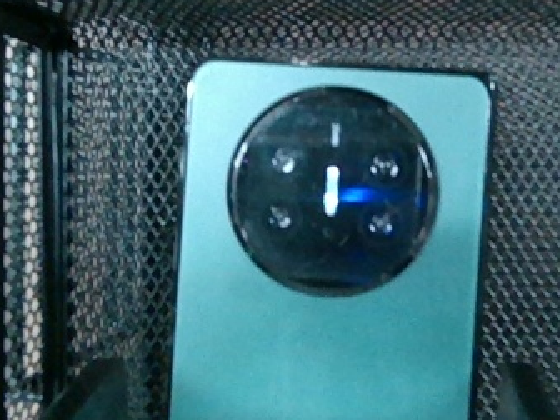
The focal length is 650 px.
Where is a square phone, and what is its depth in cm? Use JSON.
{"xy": [335, 179], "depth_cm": 13.6}
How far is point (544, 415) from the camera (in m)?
0.123
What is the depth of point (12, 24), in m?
0.137
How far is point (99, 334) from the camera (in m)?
0.172
